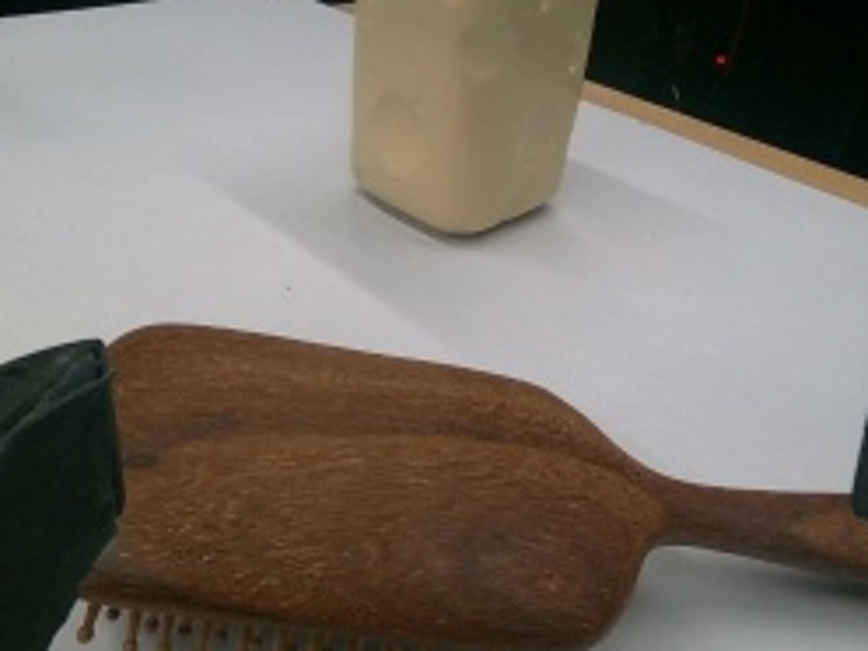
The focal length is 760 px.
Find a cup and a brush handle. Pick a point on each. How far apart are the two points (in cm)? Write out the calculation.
Cup: at (474, 5), depth ≈ 27.4 cm
Brush handle: at (792, 530), depth ≈ 18.2 cm
Difference across the image ≈ 17.8 cm
Depth difference = 27.4 − 18.2 = 9.2 cm
Total distance = √(difference across the image² + depth difference²) = √(17.8² + 9.2²) = 20.0 cm
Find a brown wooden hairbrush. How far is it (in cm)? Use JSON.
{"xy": [390, 516], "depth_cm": 15.5}
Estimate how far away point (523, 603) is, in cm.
14.9
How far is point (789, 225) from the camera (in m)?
0.378
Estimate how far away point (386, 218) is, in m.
0.348
